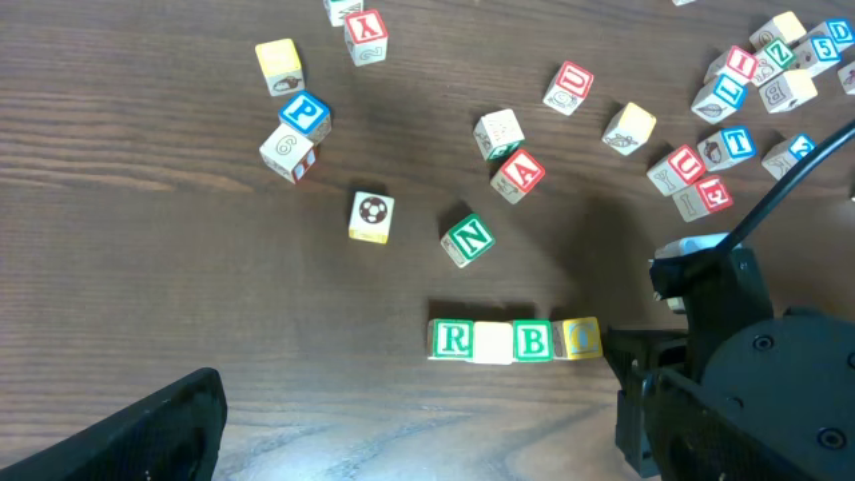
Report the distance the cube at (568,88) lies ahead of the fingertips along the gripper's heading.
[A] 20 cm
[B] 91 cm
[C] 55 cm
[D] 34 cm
[D]
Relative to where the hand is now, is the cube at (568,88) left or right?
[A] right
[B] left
[A]
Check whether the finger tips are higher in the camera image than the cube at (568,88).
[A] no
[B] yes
[A]
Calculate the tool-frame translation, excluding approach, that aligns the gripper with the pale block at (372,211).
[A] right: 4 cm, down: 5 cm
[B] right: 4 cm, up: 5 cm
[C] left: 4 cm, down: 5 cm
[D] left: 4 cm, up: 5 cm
[C]
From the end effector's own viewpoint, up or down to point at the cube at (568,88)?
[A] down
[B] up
[B]
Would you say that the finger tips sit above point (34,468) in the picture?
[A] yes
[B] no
[A]
